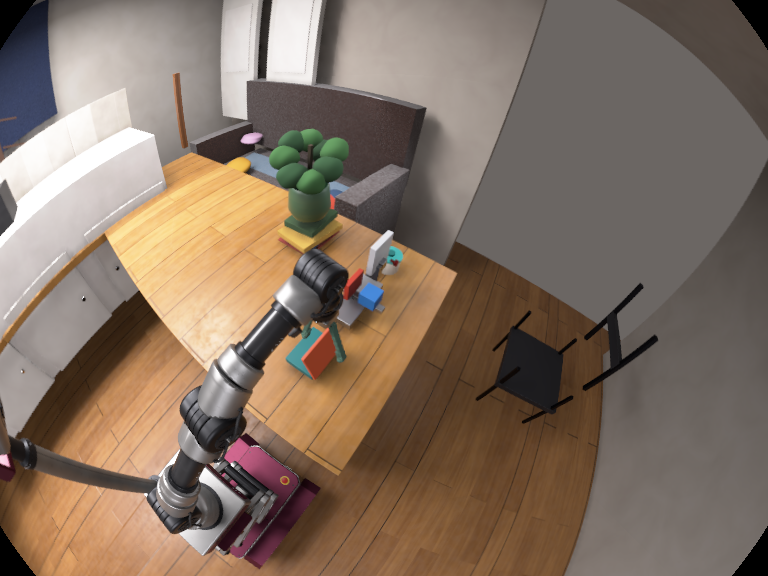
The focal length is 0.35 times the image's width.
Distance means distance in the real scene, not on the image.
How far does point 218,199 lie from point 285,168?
73.0 cm

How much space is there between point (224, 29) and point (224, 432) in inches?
126.94

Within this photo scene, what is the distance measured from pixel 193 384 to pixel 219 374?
5.358 feet

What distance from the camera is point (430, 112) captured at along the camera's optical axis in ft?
5.360

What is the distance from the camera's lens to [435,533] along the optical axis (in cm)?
115.1

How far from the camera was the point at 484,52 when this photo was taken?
1.174 meters

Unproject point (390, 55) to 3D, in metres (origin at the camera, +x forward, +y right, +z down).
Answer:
(1.447, 0.046, -1.660)

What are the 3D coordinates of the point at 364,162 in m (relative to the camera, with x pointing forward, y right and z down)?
(1.848, -0.143, -0.919)

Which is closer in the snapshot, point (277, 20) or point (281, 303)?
point (281, 303)

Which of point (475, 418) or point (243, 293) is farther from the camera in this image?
point (475, 418)

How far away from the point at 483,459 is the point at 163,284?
6.779ft

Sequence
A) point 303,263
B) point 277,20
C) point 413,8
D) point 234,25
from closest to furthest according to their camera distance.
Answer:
point 303,263, point 413,8, point 277,20, point 234,25

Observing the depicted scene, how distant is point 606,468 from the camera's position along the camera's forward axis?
1327mm

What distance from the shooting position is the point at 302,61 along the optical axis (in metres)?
1.497

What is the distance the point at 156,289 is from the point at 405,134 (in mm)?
1626

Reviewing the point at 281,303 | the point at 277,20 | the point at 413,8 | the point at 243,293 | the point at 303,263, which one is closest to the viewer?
the point at 281,303

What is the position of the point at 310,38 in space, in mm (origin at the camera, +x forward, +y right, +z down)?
(1346, -538, -1825)

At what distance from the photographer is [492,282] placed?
2.647m

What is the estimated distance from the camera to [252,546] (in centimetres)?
78.9

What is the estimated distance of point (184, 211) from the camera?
1145 millimetres

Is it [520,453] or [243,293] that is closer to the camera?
[243,293]

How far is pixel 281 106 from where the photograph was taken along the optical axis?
71.48 inches

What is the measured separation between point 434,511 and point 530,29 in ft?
9.786
